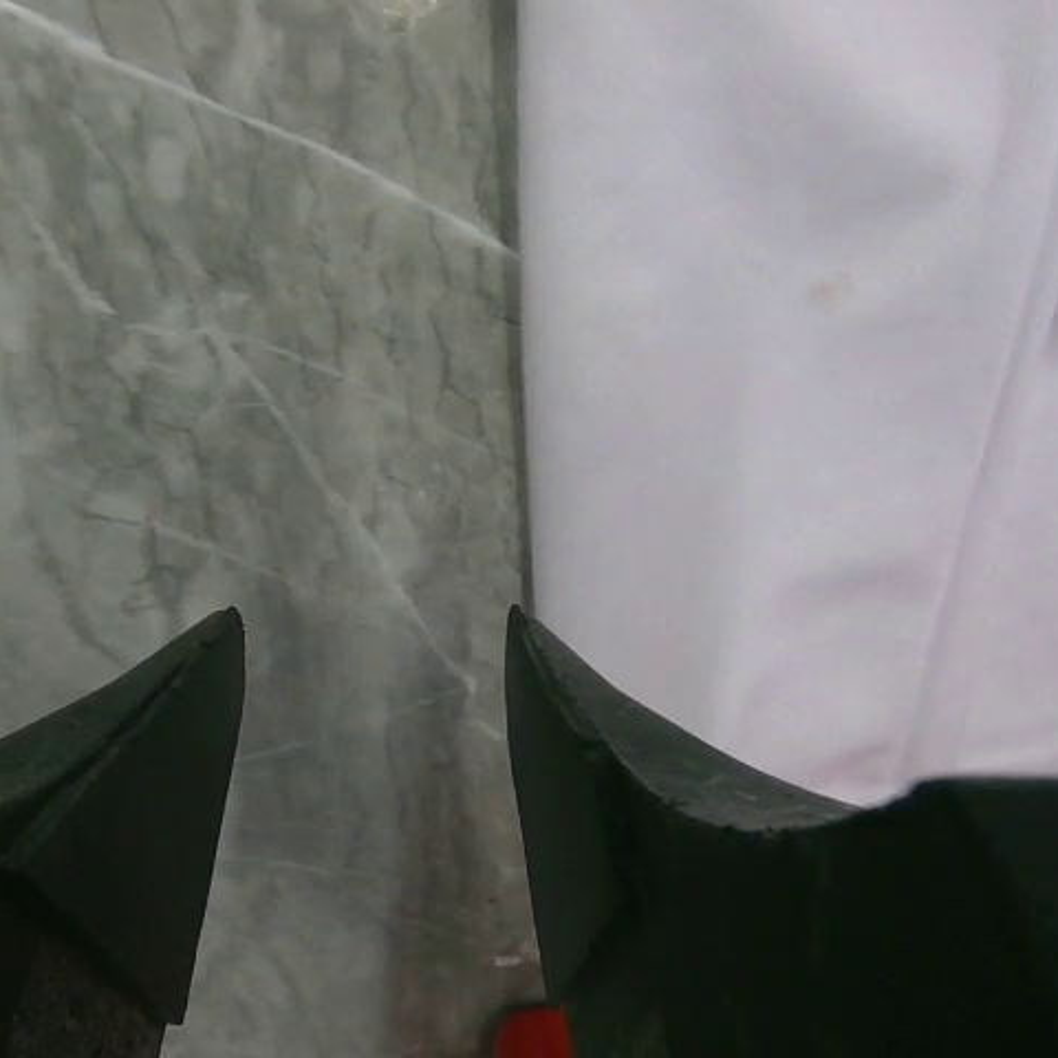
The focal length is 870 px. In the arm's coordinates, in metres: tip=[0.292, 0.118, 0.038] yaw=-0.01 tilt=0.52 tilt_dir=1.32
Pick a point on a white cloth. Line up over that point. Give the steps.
White cloth: at (807, 210)
Where the gripper would land: (356, 566)
Error right in the picture ≈ 0.083 m
Error up in the picture ≈ 0.067 m
Picture right, in the arm's axes = (cos(yaw), sin(yaw)) = (cos(-0.01), sin(-0.01)) = (1.000, -0.010)
Picture up, in the arm's axes = (-sin(yaw), cos(yaw)) = (0.010, 1.000)
Move = error right × picture right + error up × picture up = 0.083 × (1.000, -0.010) + 0.067 × (0.010, 1.000) = (0.084, 0.066) m
Target = tip + move = (0.292, 0.118) + (0.084, 0.066) = (0.376, 0.184) m
Distance to move = √(0.084² + 0.066²) = 0.107 m
Lined up before the move (within 0.02 m)? 0.107 ≥ 0.02, so no
